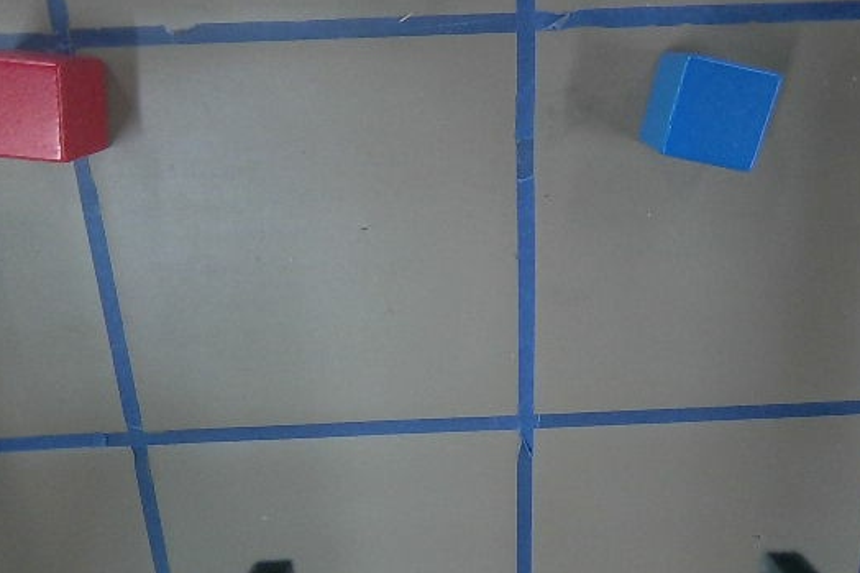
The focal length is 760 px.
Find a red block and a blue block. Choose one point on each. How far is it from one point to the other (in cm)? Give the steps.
Red block: at (33, 105), depth: about 36.7 cm
Blue block: at (709, 110), depth: about 37.5 cm
Offset in the image plane: about 32.8 cm
Depth offset = 37.5 - 36.7 = 0.8 cm
Straight-line distance = sqrt(offset in the image plane^2 + depth offset^2) = sqrt(32.8^2 + 0.8^2) = 32.8 cm
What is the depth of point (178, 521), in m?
0.504
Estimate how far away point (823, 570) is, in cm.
53.2
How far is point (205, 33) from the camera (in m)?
0.404
